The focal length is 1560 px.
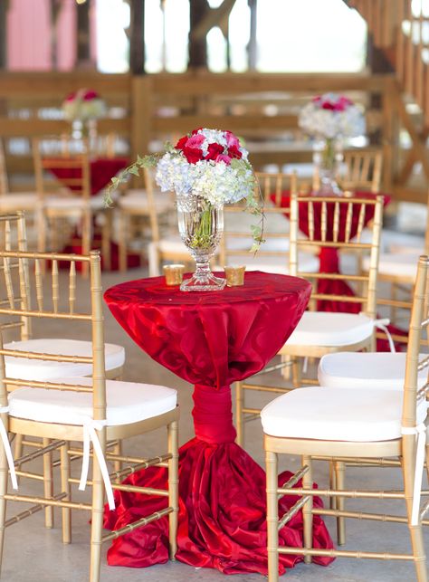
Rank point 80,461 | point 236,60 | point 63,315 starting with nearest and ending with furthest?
point 63,315, point 80,461, point 236,60

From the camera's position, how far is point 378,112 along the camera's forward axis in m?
15.0

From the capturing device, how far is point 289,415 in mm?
3970

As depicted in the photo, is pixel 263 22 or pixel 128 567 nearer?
pixel 128 567

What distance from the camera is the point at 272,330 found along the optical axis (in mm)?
4416

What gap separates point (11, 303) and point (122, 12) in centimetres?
1245

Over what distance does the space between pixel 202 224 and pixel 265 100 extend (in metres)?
11.2

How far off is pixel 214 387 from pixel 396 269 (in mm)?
3182

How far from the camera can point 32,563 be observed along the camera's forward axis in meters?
4.53

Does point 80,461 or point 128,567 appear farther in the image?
point 80,461

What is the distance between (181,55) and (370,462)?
42.6 feet

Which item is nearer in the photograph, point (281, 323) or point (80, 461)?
point (281, 323)

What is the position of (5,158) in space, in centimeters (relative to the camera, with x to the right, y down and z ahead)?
(-184, -116, 1369)

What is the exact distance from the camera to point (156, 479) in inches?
194

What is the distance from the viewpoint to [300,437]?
394cm

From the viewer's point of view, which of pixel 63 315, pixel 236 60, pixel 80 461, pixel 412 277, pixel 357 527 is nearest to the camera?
pixel 63 315

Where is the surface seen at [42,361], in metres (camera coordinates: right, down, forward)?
(-0.55, 0.23, 5.00)

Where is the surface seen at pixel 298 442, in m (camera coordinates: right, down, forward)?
(0.21, 0.38, 3.94)

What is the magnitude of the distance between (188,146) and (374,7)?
9.46 metres

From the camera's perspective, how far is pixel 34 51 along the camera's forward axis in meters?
19.0

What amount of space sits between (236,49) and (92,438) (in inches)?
533

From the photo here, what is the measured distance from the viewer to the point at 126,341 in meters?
8.65

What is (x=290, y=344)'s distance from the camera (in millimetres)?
5557
